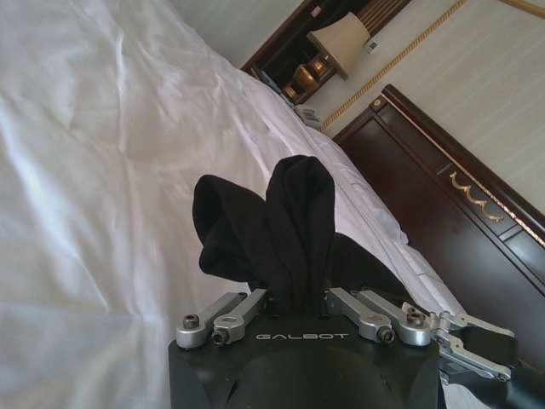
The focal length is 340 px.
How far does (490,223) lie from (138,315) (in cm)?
174.0

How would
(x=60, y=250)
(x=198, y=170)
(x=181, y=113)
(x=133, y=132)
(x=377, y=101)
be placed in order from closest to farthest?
(x=60, y=250), (x=133, y=132), (x=198, y=170), (x=181, y=113), (x=377, y=101)

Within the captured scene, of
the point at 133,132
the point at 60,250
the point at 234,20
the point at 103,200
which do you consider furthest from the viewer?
the point at 234,20

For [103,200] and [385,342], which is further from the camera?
[103,200]

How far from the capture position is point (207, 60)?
1.196m

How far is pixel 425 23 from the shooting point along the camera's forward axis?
2.260 m

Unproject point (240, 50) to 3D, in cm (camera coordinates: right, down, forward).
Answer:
(-33.8, -162.0, 340.1)

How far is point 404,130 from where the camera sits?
2.017 meters

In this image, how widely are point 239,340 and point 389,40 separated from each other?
9.016 ft

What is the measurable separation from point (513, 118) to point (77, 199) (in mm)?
2032

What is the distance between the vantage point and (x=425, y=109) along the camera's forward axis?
2033 millimetres

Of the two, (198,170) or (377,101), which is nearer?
(198,170)

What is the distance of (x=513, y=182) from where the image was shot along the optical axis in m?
1.599

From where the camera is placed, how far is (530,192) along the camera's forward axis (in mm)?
1544

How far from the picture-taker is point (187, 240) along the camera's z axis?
0.378 meters

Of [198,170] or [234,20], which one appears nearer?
[198,170]

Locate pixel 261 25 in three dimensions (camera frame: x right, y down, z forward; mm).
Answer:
(-127, -1824, 3293)

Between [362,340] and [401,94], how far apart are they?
227.1cm

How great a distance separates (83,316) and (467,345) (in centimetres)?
29.0

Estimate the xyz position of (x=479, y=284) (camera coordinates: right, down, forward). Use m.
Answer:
(0.970, 0.350, 1.579)

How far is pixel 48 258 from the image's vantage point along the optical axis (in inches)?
9.58

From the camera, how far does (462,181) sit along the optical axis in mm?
1712

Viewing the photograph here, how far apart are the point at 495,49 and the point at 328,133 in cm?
108.5
